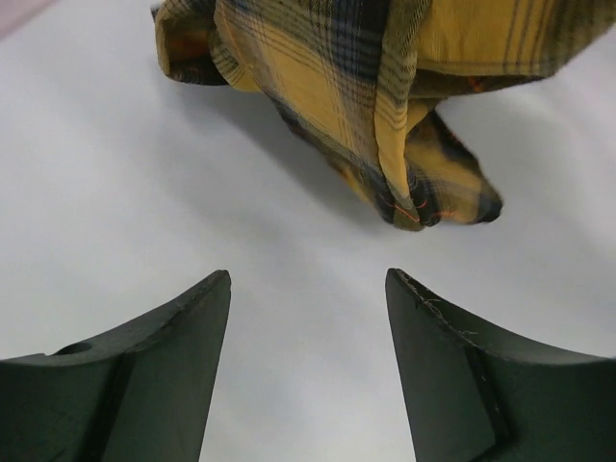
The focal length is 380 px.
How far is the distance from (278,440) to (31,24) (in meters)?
0.43

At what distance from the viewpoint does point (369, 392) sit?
0.25m

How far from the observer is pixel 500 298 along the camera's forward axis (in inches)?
10.76

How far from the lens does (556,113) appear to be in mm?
322

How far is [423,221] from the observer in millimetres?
247

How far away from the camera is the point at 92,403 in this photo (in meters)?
0.06

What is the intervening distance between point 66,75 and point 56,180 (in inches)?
4.14

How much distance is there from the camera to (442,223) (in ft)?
0.95

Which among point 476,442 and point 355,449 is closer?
point 476,442

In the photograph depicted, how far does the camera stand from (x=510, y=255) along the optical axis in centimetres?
28.3

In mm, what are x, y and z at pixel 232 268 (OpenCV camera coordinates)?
(-62, 26, 280)

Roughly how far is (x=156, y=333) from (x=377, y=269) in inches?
8.35

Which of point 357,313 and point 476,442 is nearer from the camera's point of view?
point 476,442

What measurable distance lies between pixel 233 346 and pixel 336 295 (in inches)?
3.19

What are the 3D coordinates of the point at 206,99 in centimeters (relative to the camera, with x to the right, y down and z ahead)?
(-9.5, -11.6, 32.6)

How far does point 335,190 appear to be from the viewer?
29.9cm

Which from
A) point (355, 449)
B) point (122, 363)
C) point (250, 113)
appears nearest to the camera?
point (122, 363)
